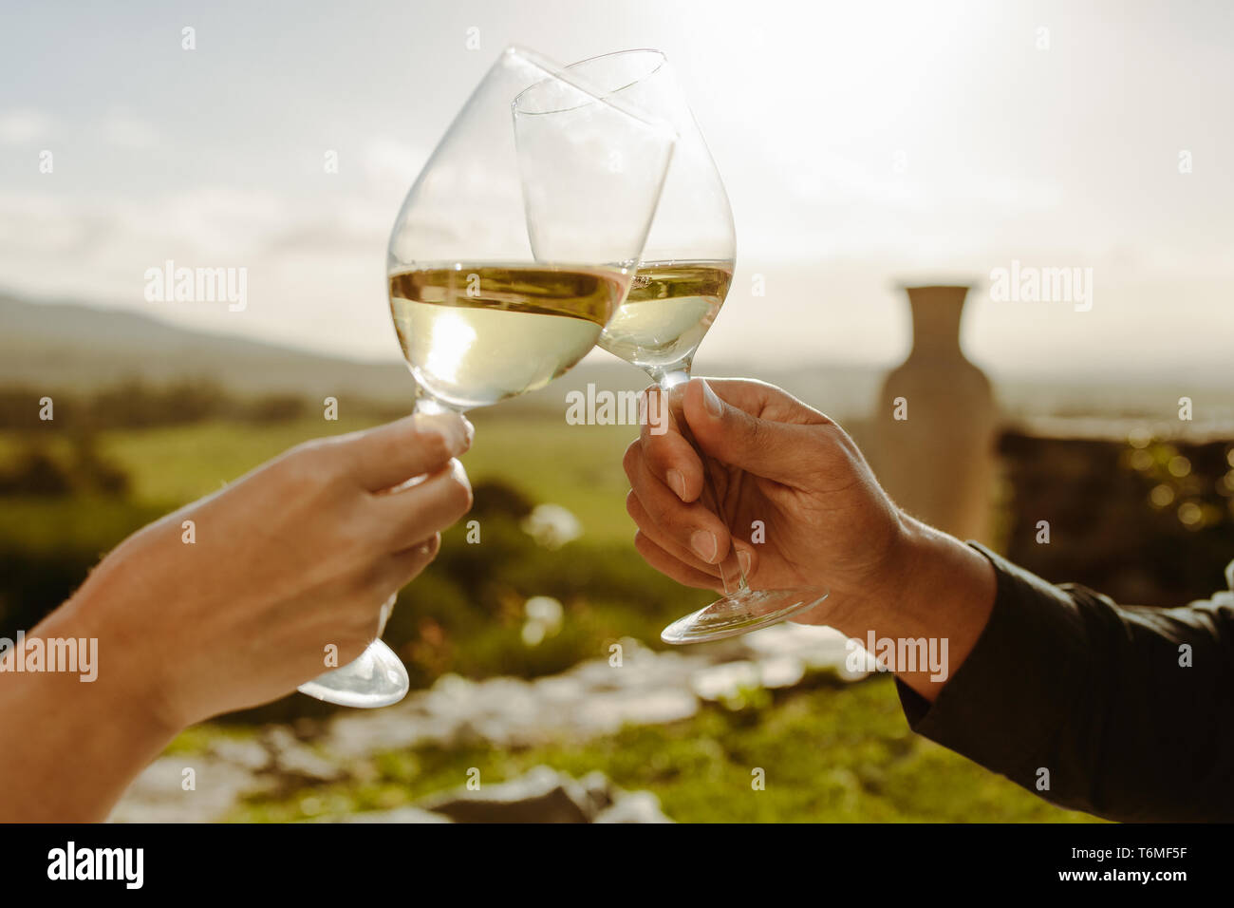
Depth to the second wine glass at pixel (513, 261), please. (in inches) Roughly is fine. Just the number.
18
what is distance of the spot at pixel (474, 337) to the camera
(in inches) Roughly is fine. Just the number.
18
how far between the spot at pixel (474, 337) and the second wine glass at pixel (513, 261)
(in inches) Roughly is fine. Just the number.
1
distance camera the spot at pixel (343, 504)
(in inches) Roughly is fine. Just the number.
17
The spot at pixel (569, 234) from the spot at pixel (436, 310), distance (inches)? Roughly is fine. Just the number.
2
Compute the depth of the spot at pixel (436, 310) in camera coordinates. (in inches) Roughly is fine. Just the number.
18
